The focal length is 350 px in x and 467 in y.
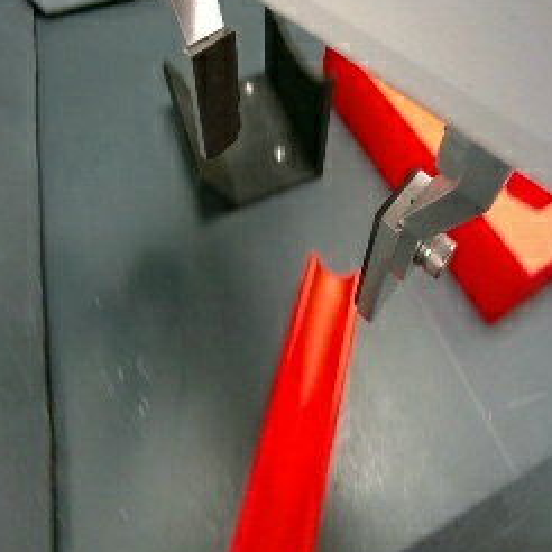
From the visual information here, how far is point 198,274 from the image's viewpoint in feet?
0.851

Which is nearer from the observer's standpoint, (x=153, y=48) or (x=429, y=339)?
(x=429, y=339)

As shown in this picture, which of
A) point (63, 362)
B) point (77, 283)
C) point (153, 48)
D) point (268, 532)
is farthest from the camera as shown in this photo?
point (153, 48)

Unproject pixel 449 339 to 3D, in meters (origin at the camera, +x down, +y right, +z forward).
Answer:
(0.033, 0.120, 0.242)

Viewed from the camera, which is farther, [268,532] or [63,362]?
[63,362]

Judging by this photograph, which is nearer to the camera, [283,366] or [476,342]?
[283,366]

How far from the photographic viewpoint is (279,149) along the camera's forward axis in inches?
11.85

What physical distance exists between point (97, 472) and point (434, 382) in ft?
0.692

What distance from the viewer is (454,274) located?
26.2 centimetres

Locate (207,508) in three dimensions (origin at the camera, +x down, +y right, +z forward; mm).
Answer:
(97, -38, 194)

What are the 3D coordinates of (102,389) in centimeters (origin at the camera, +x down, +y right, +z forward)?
(5.4, -11.1, 22.1)

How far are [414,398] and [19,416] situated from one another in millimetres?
234

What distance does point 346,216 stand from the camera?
287mm

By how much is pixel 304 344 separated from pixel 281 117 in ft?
0.577

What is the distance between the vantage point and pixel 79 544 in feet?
0.606

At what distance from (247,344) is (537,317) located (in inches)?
8.16

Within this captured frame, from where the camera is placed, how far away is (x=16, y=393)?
19.7 cm

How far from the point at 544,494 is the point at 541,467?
2.0cm

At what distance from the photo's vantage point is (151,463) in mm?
203

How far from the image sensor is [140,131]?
32.6 cm

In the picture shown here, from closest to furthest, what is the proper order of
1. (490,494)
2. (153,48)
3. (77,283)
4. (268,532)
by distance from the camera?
1. (268,532)
2. (490,494)
3. (77,283)
4. (153,48)

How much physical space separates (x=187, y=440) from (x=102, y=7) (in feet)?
1.355

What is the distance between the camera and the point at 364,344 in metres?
0.239
